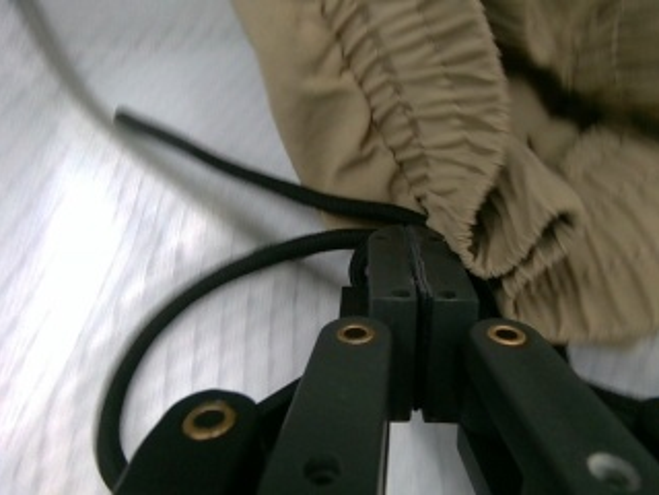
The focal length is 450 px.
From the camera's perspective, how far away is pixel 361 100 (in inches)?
4.78

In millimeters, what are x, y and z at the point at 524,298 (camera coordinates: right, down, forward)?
(48, 12, 106)

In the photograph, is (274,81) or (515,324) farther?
(274,81)

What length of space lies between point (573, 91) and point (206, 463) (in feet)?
0.560

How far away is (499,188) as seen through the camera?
0.095 metres

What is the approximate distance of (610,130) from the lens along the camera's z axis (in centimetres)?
15.2

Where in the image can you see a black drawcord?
[192,295]

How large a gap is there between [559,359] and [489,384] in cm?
1.1

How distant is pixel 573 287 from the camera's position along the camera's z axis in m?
0.109

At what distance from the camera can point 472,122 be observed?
9.5 centimetres

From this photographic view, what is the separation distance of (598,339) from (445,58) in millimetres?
78

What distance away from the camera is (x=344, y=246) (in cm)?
12.3

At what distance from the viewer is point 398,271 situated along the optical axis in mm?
88

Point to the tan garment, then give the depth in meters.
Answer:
(587, 186), 0.136 meters

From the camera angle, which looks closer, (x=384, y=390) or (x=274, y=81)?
(x=384, y=390)

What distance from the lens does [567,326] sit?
10.5cm

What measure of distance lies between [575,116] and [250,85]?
0.124m

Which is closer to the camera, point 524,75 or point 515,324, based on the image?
point 515,324

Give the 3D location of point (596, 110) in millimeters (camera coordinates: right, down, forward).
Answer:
(98, -50, 155)
